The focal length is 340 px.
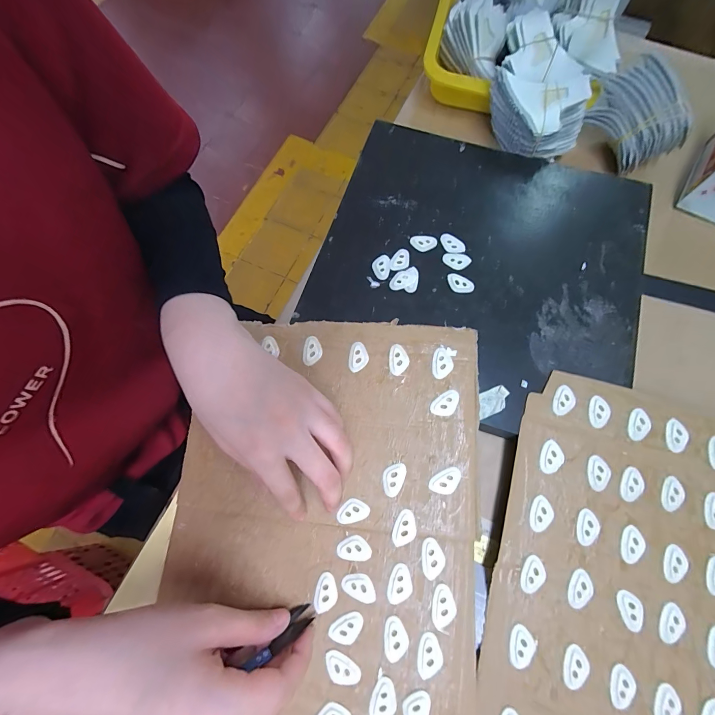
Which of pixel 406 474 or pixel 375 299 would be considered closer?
pixel 406 474

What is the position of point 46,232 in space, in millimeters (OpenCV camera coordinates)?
(-176, -71, 192)

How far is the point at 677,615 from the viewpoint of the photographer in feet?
0.804

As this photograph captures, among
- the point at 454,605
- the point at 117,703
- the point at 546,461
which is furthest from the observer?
the point at 546,461

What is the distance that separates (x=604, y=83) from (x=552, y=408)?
35.3cm

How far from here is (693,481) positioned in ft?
0.877

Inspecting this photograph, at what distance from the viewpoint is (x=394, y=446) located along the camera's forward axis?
272 millimetres

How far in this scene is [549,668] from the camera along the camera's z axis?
0.787 feet

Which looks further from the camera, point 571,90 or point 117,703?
point 571,90

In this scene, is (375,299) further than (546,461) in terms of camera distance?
Yes

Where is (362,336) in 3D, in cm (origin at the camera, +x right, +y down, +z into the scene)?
(0.5, -1.9, 29.7)

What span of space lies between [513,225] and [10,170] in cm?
37.6

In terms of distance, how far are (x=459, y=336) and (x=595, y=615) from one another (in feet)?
0.746

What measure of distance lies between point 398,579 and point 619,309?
306 mm

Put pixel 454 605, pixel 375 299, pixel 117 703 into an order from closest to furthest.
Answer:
pixel 117 703 < pixel 454 605 < pixel 375 299

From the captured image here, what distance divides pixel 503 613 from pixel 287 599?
160 millimetres

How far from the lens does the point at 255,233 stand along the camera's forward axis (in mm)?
1189

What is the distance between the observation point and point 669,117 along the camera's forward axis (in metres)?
0.340

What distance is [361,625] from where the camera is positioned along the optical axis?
0.240 m

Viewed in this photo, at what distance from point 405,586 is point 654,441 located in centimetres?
23.1

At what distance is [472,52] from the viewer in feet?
1.267

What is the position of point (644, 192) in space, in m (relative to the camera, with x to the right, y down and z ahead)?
(0.298, -0.171, 0.352)

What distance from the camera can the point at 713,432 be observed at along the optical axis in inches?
10.95
